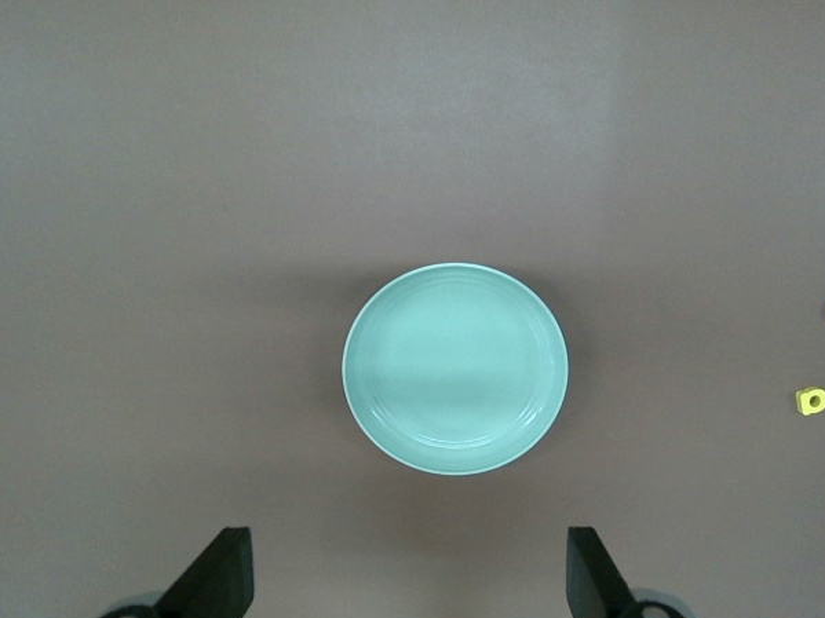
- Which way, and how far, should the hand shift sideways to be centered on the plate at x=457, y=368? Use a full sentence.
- The TCP must translate sideways to align with the plate, by 22 millimeters right.
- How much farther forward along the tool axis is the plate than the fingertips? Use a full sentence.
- The approach-axis offset between the TCP and the plate is 328 millimeters.
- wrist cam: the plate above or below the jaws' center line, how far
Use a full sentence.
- Aligning the fingers with the plate, as seen in the wrist camera, takes a vertical move of 4 millimeters up.
